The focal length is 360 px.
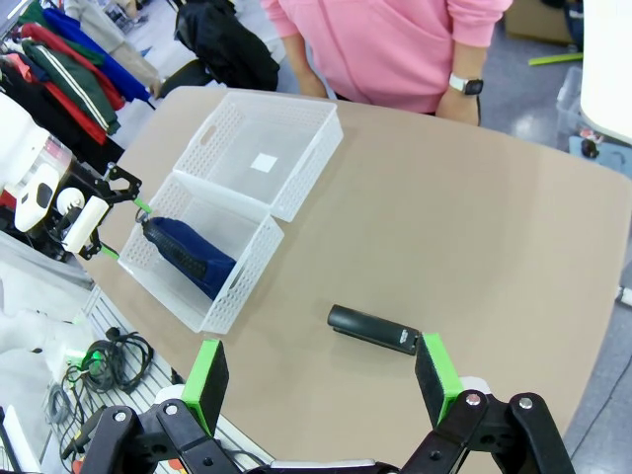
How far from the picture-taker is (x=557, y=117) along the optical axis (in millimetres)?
1409

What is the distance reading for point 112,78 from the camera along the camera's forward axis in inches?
64.72

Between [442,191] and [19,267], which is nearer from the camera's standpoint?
[442,191]

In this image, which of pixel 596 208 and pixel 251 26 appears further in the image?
pixel 251 26

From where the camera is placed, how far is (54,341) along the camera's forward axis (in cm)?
75.2

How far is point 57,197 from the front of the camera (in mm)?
370

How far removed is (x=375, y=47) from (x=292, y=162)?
0.265 m

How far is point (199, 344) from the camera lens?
0.570 m

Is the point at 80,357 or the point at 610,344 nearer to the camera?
the point at 80,357

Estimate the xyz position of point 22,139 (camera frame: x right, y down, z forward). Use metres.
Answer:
(-0.357, -0.126, 0.316)

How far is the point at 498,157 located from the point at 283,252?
1.226ft

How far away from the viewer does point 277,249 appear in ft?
1.924

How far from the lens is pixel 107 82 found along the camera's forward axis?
1593mm

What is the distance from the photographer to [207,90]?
0.905 m

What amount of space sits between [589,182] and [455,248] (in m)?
0.240

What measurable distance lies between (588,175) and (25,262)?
2.417 meters

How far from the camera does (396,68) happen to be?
0.611 metres

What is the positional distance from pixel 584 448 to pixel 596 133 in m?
1.114

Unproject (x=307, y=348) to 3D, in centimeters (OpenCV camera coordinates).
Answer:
(-1.2, 14.8, 49.5)

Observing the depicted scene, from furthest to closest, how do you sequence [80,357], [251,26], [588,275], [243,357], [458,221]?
[251,26], [80,357], [243,357], [458,221], [588,275]

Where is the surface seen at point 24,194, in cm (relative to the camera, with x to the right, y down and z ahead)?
(-37.1, -6.3, 34.4)

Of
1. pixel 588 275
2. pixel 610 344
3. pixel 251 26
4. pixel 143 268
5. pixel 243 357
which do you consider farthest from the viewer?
pixel 251 26

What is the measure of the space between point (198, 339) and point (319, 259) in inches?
9.82
